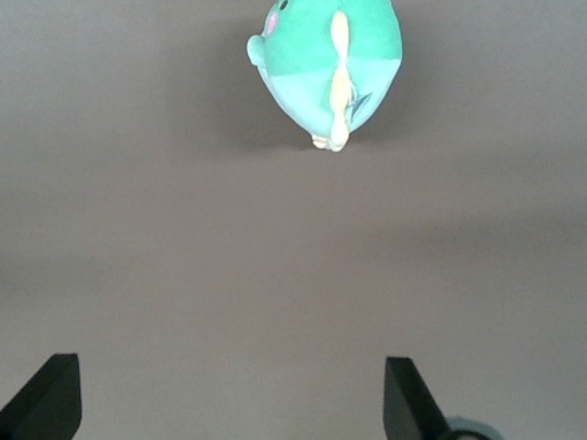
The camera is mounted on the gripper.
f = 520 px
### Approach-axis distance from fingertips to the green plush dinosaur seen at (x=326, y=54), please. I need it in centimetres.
20.7 centimetres.

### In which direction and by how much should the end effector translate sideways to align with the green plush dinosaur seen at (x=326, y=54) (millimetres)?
50 millimetres to the right.

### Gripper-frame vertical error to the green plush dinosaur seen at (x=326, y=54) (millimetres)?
123 millimetres up.

